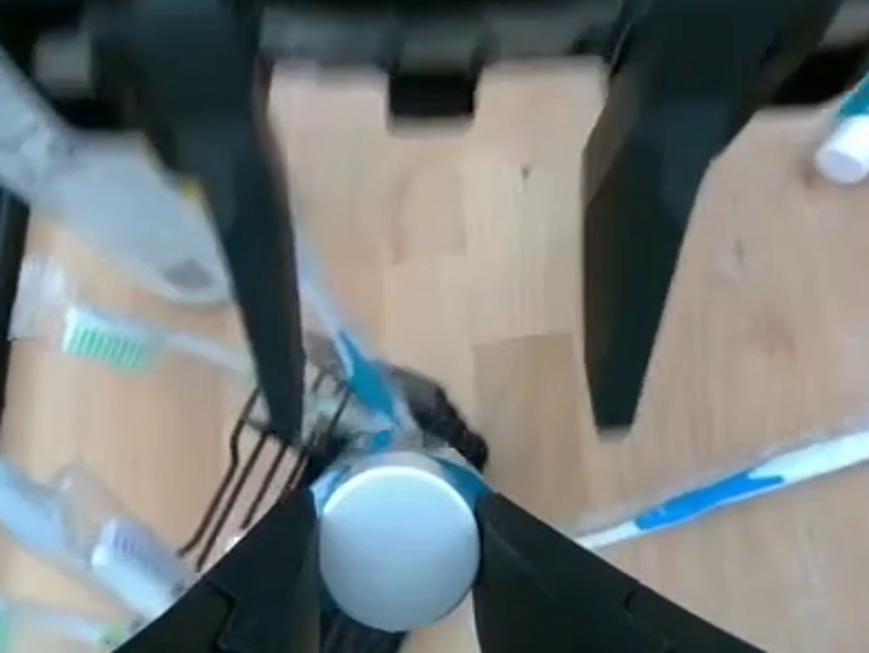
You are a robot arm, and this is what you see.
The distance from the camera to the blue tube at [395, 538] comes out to 0.09 metres.
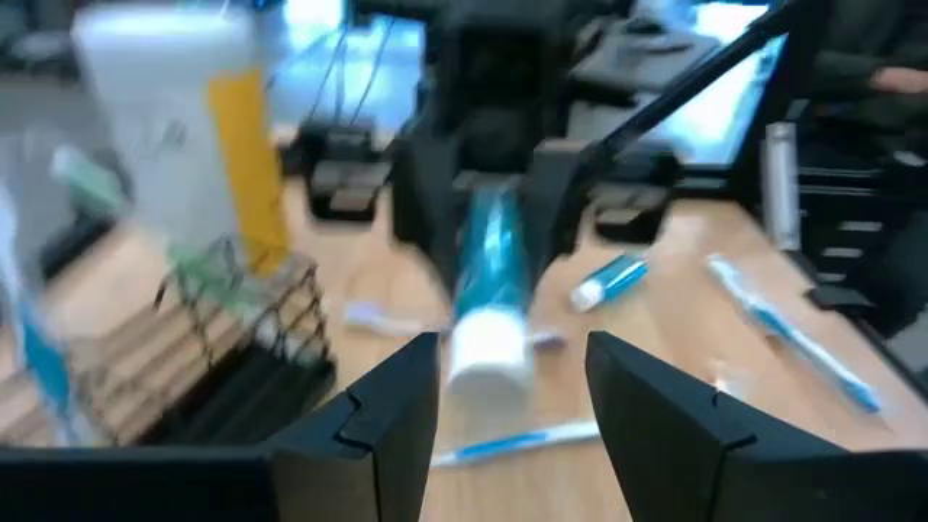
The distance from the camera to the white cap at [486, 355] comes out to 0.11 metres.
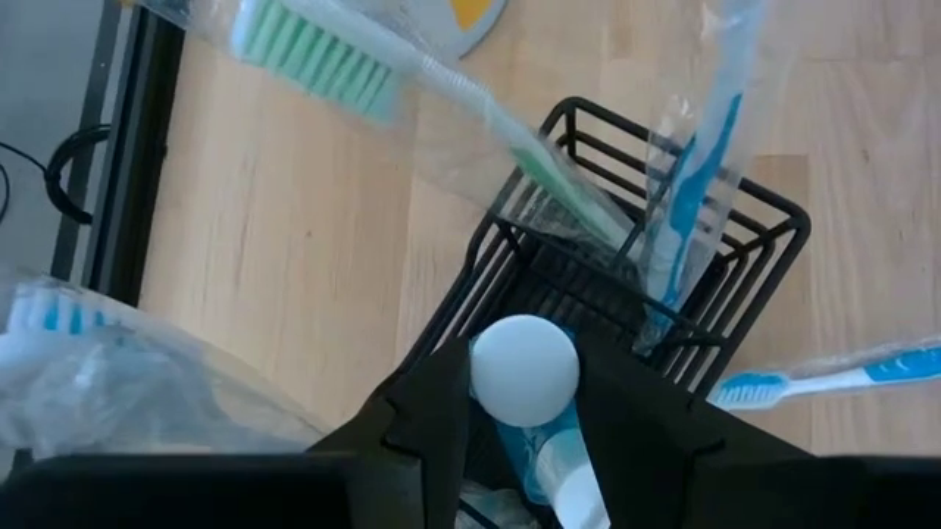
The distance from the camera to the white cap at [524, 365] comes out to 0.09 metres.
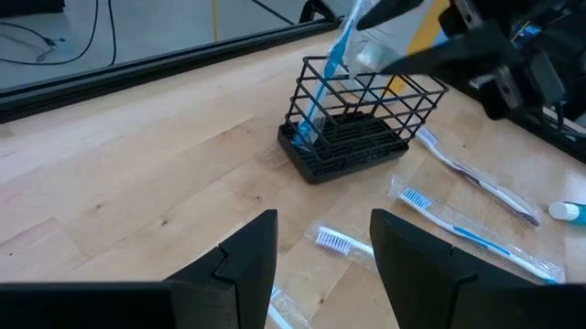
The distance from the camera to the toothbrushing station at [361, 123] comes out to 0.35 metres.
